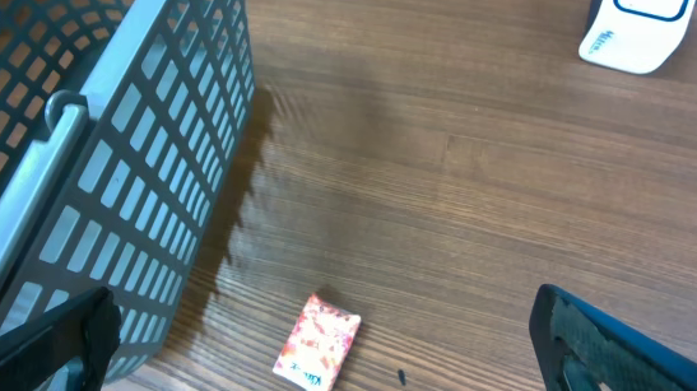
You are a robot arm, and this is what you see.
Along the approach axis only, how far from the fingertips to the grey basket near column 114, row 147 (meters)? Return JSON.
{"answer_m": 0.125}
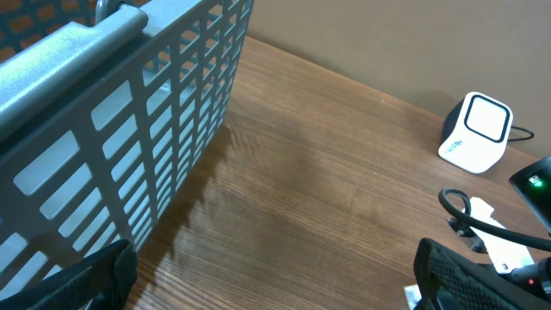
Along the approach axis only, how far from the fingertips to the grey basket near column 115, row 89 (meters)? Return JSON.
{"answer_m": 0.050}
